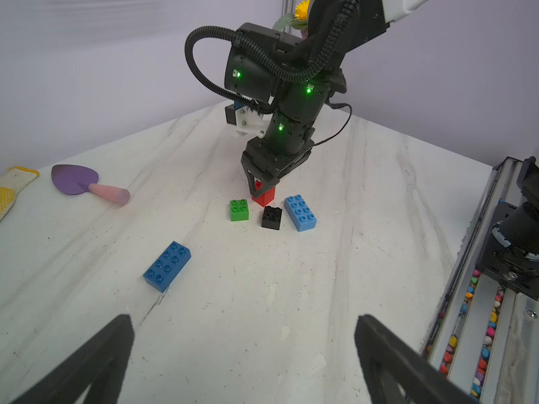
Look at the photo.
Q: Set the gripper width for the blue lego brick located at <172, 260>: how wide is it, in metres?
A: Probably around 0.037 meters.
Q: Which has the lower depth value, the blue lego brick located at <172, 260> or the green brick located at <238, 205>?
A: The blue lego brick sits closer.
